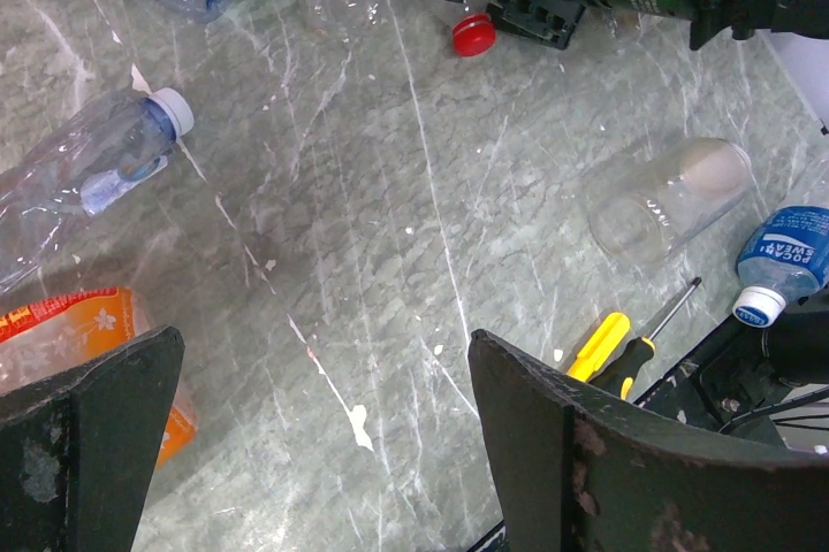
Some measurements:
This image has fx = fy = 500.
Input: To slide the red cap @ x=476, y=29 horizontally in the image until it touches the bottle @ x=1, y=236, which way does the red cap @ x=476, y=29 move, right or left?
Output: left
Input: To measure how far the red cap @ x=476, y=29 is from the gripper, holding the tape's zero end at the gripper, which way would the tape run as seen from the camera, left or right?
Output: right
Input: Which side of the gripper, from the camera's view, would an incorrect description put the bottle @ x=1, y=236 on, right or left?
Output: right
